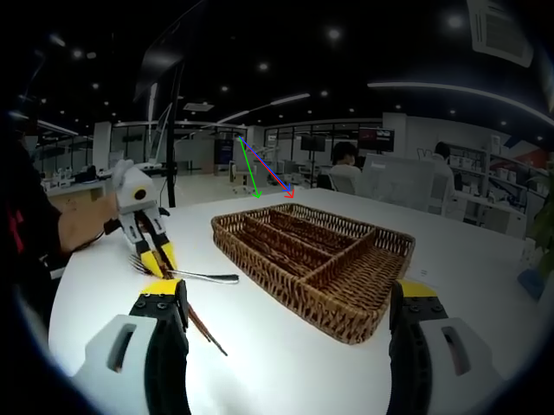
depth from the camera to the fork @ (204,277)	24.7 centimetres
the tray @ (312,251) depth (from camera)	27.7 centimetres
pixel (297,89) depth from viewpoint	401.3 centimetres
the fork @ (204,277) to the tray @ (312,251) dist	17.4 centimetres
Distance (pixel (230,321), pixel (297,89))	487.8 centimetres
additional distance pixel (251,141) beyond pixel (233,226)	511.6 centimetres
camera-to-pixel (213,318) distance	17.1 centimetres
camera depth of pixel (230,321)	17.2 centimetres
